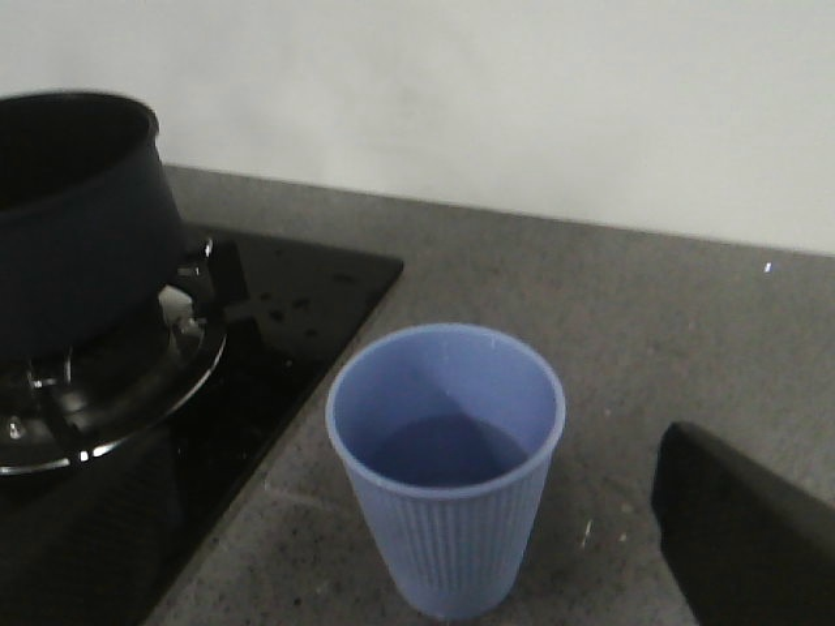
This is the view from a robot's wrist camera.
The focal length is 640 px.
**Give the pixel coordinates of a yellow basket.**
I don't see the yellow basket anywhere in the frame.

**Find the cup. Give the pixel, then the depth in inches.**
(450, 549), 8.4 inches

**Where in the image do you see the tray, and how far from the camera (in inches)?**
This photo doesn't show any tray.

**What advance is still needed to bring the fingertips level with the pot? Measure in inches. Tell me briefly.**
7.4 inches in the pointing direction.

